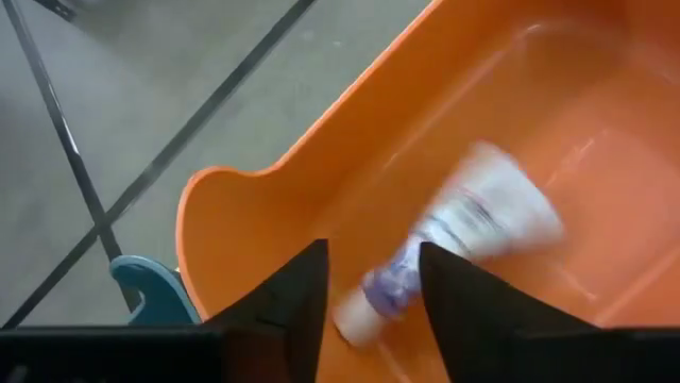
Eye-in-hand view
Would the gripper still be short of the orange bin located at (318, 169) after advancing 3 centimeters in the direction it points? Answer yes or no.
Yes
